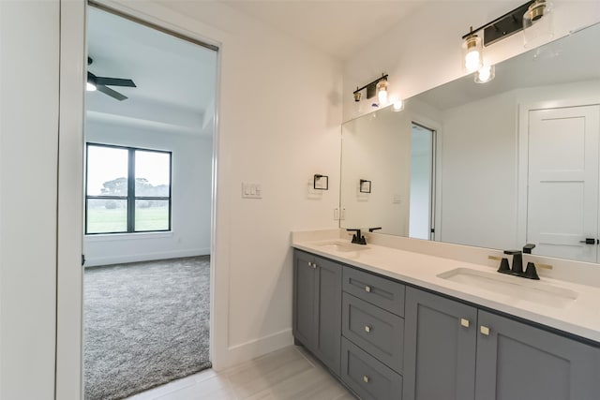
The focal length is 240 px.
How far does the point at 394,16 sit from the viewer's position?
1.75 m

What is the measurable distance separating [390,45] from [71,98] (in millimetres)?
2117

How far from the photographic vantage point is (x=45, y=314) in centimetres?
106

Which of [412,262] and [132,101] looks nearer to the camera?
[412,262]

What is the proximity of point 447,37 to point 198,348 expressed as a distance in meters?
2.86

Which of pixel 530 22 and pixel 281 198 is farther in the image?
pixel 281 198

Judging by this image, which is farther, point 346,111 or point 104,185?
point 104,185

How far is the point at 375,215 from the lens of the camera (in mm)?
2100

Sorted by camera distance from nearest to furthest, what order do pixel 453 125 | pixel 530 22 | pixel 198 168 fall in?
pixel 530 22
pixel 453 125
pixel 198 168

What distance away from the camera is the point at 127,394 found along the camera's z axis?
1.43m

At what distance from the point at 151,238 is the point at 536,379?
17.9 feet

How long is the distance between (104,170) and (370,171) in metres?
4.76

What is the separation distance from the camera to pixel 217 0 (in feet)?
5.40

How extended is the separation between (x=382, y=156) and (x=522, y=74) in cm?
99

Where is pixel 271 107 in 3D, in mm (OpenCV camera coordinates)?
(-230, -745, 1905)

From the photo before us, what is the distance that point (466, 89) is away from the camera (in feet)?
4.86

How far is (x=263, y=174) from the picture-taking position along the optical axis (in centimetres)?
187

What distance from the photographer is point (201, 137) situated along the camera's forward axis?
5109 millimetres

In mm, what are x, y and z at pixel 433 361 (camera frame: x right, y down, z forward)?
(582, 703, 1034)

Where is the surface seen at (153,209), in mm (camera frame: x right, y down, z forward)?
(-3000, 192, 4852)

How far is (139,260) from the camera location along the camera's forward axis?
459cm

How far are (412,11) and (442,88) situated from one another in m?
0.64

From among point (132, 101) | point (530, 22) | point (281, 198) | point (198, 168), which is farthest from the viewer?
point (198, 168)
